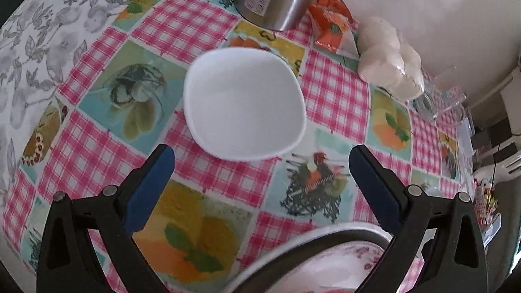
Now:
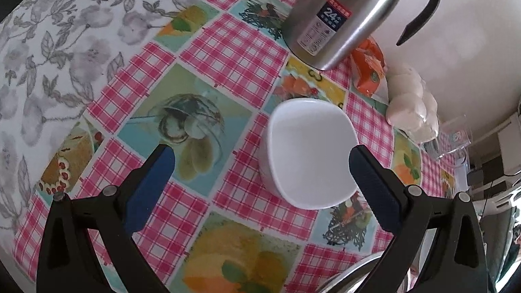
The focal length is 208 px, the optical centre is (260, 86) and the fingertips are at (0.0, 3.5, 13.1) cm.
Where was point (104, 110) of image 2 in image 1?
[70, 88]
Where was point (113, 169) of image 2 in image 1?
[74, 136]
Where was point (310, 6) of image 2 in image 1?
out of view
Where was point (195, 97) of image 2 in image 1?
[142, 66]
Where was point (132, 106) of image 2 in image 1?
[91, 81]
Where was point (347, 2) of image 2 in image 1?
out of view
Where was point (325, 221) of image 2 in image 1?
[283, 186]
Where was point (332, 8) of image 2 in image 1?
out of view
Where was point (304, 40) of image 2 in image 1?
[250, 2]
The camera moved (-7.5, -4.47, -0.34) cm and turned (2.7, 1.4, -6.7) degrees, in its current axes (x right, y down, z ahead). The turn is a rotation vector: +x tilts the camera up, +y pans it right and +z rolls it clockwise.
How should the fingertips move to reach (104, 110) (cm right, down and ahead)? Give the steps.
Match in image 1: (70, 88)
Lens distortion: too large to triangulate
Depth by eye ≈ 18.1 cm
Right of the camera ≈ -17.1 cm
Down from the camera ≈ 2.6 cm
From the fingertips = (right, down, depth) - fingertips = (-17.1, 2.6, 18.1) - (0.0, 3.5, 13.1) = (-17.1, -0.9, 5.0) cm
Between the fingers? no
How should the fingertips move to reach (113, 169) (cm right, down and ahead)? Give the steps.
Match in image 1: (74, 136)
Lens distortion: too large to triangulate
Depth by eye ≈ 15.7 cm
Right of the camera ≈ -14.6 cm
Down from the camera ≈ 8.2 cm
From the fingertips = (right, down, depth) - fingertips = (-14.6, 8.2, 15.7) - (0.0, 3.5, 13.1) = (-14.6, 4.7, 2.6) cm
Between the fingers? no
